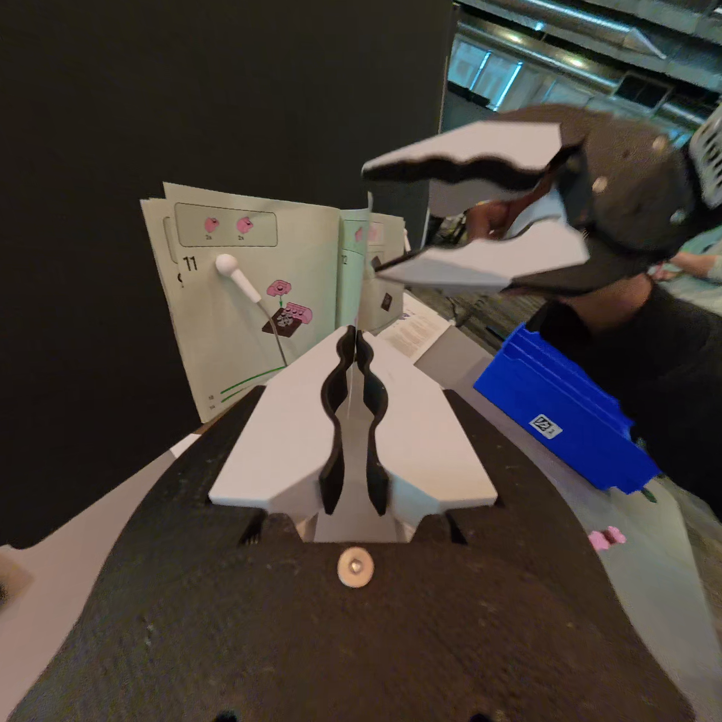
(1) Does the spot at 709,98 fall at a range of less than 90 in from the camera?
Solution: Nope.
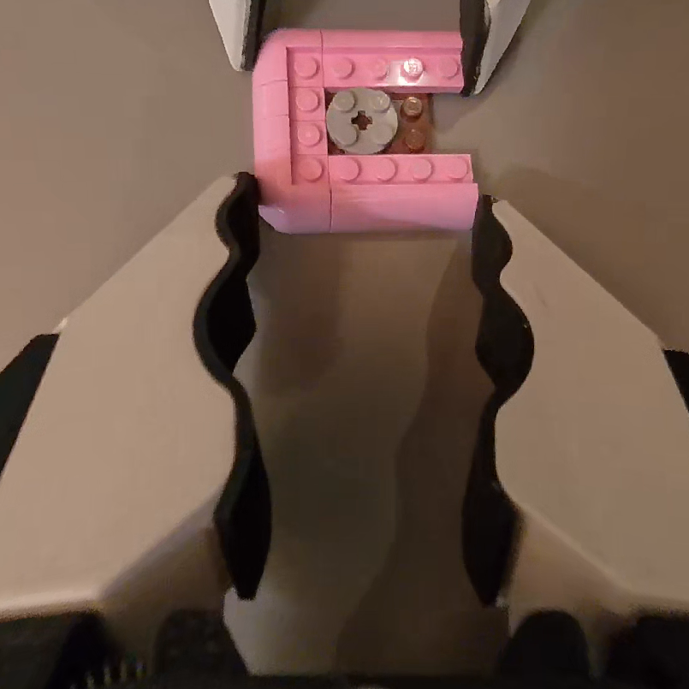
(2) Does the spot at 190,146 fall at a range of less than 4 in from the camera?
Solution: Nope.
